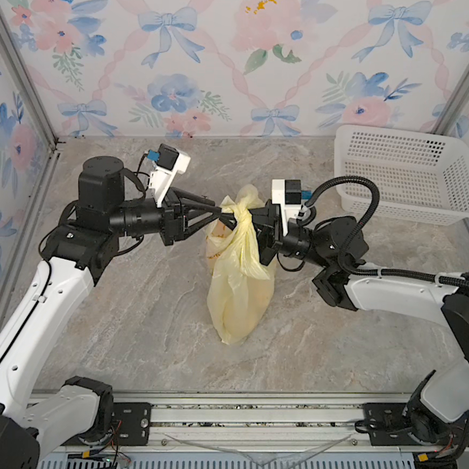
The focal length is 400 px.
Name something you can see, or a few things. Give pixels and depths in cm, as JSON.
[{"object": "aluminium base rail", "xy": [198, 437], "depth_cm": 75.2}]
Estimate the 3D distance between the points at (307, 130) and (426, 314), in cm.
80.9
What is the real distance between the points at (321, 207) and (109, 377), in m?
0.651
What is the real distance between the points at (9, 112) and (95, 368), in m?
0.682
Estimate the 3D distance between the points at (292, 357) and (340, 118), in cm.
71.5
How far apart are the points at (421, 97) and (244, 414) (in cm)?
94.8
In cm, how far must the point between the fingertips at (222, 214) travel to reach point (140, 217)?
14.3
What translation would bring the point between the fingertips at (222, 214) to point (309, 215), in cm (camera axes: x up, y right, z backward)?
-0.2, 14.9, -0.3
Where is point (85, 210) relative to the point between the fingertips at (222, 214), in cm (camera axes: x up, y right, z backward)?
1.6, -19.5, 11.2
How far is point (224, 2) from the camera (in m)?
0.950
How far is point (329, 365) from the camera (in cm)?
83.2
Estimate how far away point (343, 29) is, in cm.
100.7
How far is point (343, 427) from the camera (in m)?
0.776
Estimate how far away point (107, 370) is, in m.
0.825
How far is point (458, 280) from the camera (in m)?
0.515
